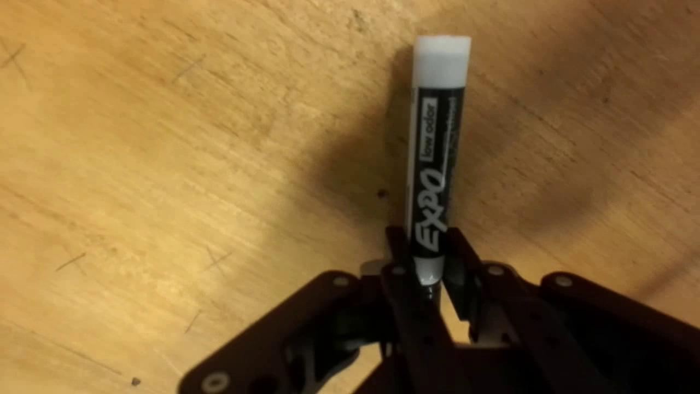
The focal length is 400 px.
Operator: Along the viewing direction, how far away is the surface at (x=629, y=171) (centimeters)? Answer in JSON.
Robot: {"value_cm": 16.7}
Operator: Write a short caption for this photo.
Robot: A black robotic gripper holds an Expo marker above a wooden surface.
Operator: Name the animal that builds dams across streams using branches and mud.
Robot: Beaver
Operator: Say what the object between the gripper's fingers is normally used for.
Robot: Writing on whiteboards
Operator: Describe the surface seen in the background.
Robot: Light brown, scratched wood
Operator: How far is the marker at (x=437, y=137) from where the picture was taken (centimeters)? Answer in JSON.
Robot: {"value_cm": 13.7}
Operator: Report the depth value at the surface at (x=97, y=343). (in centimeters) Answer in JSON.
Robot: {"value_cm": 20.5}
